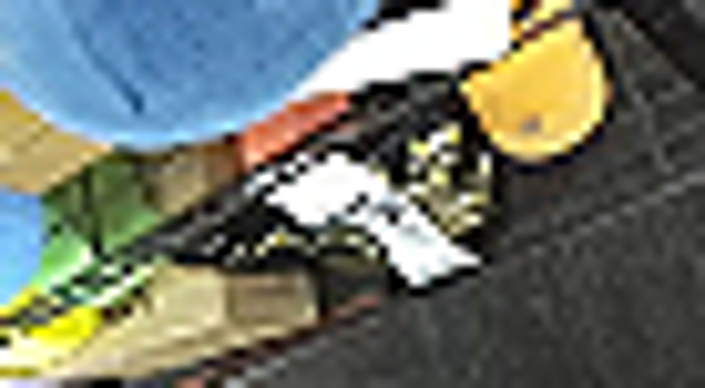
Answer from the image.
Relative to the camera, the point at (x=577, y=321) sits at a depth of 95.7 cm.
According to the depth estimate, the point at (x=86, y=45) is 26.2 cm from the camera.
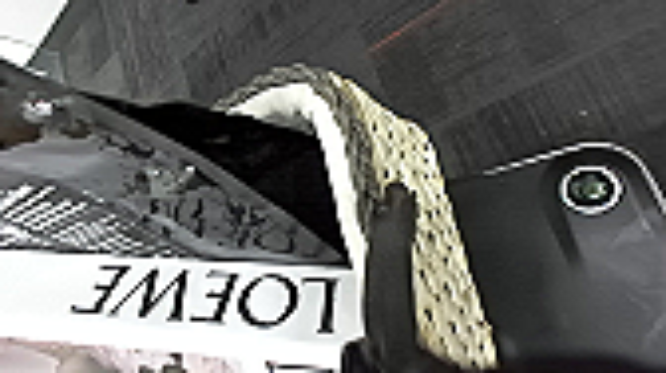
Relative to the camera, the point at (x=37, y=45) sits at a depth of 175.7 cm.
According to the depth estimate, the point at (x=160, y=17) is 132.5 cm from the camera.
